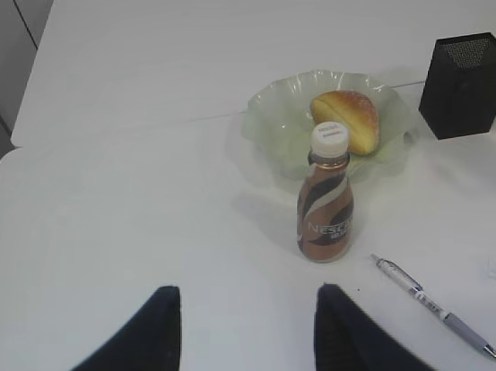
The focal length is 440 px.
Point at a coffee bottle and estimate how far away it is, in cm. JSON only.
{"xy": [325, 206], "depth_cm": 41.6}
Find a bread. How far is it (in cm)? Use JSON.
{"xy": [349, 107], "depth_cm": 56.3}
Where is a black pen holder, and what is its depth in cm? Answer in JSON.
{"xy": [473, 67], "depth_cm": 51.5}
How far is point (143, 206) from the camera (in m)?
0.565
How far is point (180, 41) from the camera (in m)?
0.843
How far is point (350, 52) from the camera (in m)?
0.757
